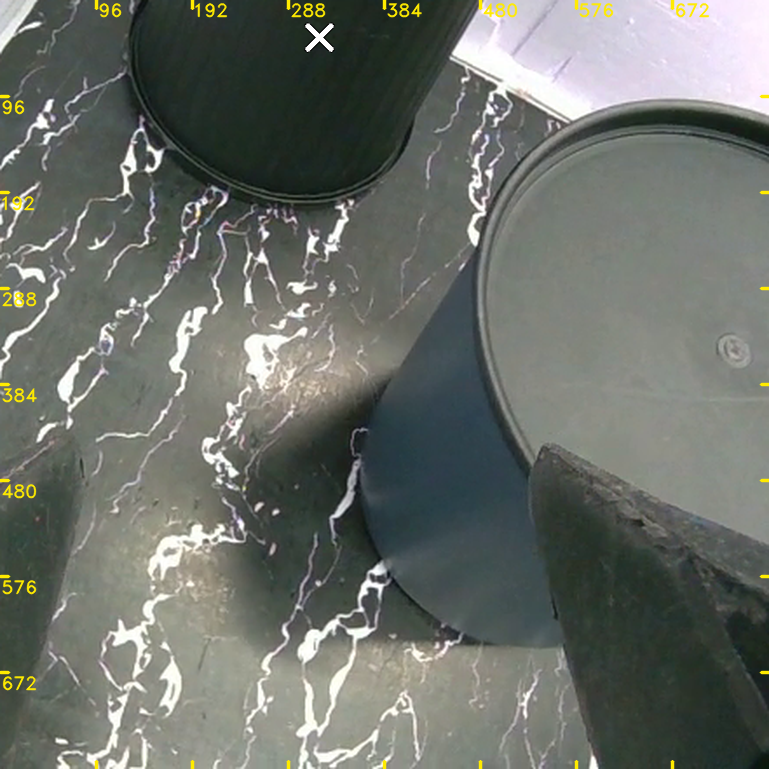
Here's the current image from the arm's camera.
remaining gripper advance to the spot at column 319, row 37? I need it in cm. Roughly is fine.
34
